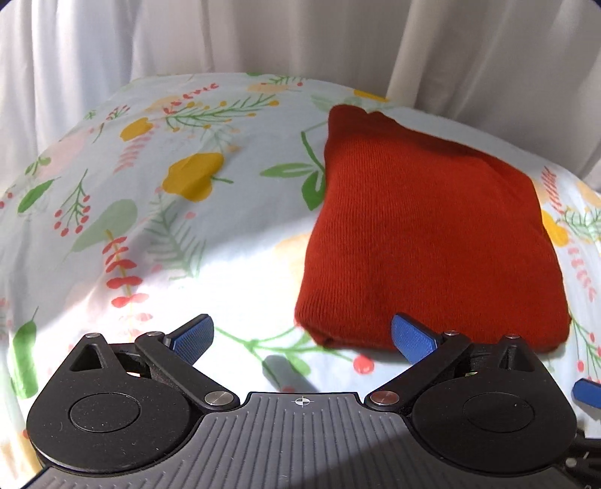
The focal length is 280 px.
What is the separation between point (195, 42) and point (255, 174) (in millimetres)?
398

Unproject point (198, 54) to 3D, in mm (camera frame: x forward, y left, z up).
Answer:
(449, 213, 401)

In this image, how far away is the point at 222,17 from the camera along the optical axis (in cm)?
38.1

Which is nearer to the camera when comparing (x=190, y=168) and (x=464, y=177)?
(x=464, y=177)

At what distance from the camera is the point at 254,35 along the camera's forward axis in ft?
1.34

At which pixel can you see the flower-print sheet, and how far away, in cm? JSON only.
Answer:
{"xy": [158, 211], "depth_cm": 25.7}

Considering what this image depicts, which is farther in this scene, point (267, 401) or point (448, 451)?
point (267, 401)

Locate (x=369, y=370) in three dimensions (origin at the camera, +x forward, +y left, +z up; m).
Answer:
(0.177, -0.046, -0.083)

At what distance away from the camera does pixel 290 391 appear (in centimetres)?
16.8

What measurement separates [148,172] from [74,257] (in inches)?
5.28

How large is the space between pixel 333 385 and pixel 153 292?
157 millimetres

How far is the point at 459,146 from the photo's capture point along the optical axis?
0.28 metres

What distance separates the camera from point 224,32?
0.41 m

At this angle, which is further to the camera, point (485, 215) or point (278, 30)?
point (278, 30)

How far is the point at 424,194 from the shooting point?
0.20 meters

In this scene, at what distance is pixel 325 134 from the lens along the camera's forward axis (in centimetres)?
33.9

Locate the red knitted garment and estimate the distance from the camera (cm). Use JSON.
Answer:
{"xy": [432, 241], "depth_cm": 17.2}

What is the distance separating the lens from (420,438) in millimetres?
46

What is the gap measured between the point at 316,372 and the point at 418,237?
0.367 ft
